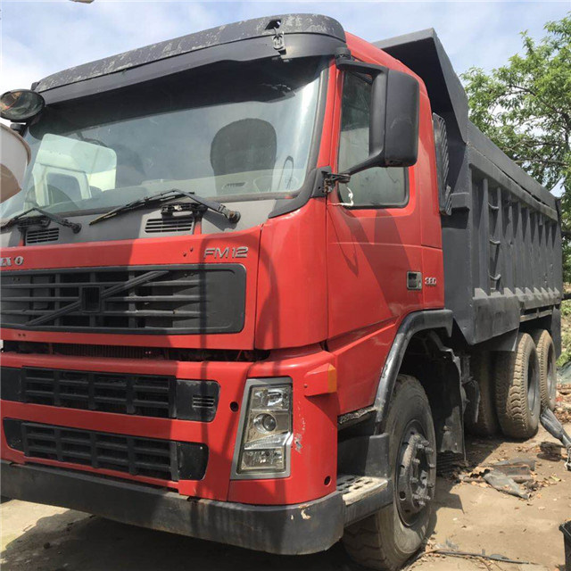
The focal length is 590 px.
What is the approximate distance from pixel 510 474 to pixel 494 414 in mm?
1038

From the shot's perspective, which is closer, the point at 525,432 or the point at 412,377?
the point at 412,377

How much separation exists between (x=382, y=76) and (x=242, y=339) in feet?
4.55

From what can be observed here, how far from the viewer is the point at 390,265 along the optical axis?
329 centimetres

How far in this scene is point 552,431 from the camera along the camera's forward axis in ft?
18.2

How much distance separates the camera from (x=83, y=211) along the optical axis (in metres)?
3.10

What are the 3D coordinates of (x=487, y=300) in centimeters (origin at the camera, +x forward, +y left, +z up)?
(477, -163, -12)

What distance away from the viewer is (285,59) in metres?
2.82

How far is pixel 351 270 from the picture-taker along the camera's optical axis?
2.91 m

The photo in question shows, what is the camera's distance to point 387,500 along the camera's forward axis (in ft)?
9.77

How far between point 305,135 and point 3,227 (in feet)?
5.88

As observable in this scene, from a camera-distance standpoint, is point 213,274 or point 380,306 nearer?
point 213,274

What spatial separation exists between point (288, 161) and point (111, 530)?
9.16 feet

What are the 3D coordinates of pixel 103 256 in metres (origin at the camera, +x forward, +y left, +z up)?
(2.85, 0.88, 0.14)

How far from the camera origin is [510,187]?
229 inches

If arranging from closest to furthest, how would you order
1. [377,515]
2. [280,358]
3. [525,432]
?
[280,358], [377,515], [525,432]

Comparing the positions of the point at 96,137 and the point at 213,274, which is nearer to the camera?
the point at 213,274

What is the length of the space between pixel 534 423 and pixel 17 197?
5477mm

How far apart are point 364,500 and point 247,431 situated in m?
0.71

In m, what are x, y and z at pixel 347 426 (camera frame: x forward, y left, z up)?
(2.90, -0.30, -0.69)

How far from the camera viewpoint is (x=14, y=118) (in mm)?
3527

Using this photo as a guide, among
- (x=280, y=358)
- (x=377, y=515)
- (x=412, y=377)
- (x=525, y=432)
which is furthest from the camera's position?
(x=525, y=432)

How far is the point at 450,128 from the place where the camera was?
14.5 ft
